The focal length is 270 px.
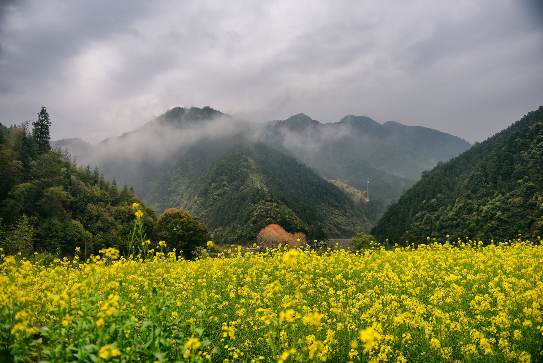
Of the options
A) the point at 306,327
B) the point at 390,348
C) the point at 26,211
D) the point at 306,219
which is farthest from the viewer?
the point at 306,219

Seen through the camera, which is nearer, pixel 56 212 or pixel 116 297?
pixel 116 297

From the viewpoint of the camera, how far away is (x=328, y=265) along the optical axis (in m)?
9.53

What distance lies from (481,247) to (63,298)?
14.7 meters

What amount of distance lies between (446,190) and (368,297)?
63073mm

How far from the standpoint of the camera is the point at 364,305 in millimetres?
5941

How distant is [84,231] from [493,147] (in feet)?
267

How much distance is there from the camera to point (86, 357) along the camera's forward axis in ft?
8.88

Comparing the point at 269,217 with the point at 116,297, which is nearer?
the point at 116,297

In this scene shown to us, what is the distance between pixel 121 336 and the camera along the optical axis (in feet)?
9.41

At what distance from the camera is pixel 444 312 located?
5160mm

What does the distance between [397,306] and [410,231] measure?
53.9 m

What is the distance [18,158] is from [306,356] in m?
56.4

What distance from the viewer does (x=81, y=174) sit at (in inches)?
2008

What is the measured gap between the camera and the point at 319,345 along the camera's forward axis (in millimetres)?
2951

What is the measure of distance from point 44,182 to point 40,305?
46164mm

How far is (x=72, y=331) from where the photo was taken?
3078 millimetres

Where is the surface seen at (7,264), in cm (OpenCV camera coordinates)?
(-434, 137, 444)

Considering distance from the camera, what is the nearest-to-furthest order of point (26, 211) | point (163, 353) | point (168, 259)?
1. point (163, 353)
2. point (168, 259)
3. point (26, 211)

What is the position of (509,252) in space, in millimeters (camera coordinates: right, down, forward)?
(8329, 2463, 9430)

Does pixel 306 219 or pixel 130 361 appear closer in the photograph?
pixel 130 361

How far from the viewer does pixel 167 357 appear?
11.2ft

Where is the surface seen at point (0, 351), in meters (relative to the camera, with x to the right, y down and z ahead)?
(-2.57, 1.61, 2.56)
